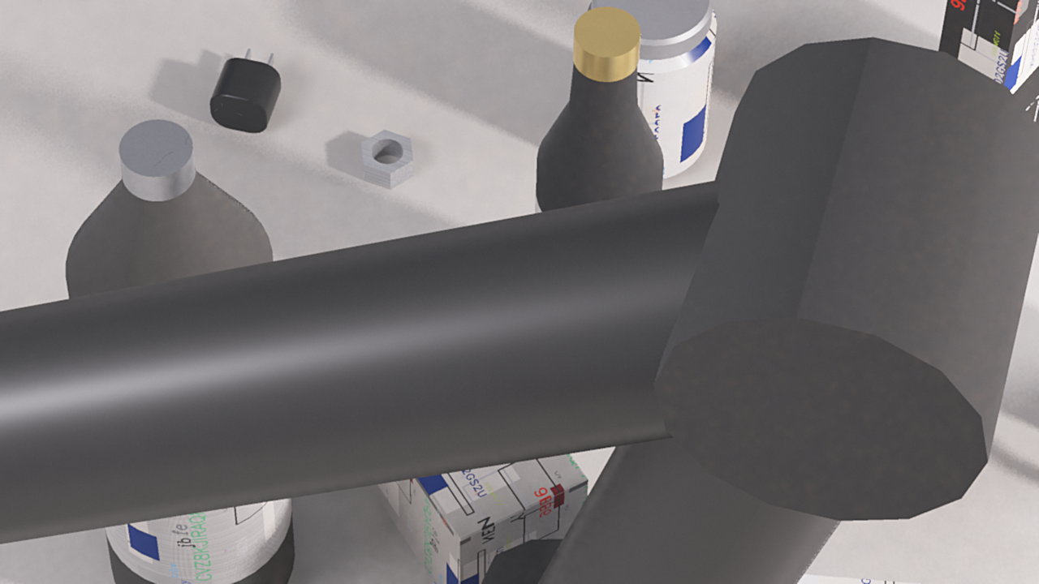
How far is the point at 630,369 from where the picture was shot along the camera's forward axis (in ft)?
3.615

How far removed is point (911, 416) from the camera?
3.498 ft

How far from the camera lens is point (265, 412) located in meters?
1.141

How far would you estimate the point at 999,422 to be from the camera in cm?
167.4

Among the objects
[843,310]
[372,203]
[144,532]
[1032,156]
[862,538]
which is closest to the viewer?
[843,310]

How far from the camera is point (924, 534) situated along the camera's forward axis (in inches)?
64.35

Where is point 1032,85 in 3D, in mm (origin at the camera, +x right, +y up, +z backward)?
(258, 104, -1707)

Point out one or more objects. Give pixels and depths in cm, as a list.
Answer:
- charger (246,94): 175.6 cm

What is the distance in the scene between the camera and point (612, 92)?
60.18 inches

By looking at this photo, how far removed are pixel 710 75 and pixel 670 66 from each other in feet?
0.141

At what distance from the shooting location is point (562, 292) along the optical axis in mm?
1107

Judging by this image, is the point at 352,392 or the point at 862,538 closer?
the point at 352,392

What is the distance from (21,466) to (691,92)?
617 millimetres

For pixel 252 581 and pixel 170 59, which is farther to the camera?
pixel 170 59

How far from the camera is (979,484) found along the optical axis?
1652 mm

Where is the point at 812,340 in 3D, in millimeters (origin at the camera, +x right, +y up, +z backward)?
(91, -15, -1048)

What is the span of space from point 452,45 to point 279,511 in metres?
0.354

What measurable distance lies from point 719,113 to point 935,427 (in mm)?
735
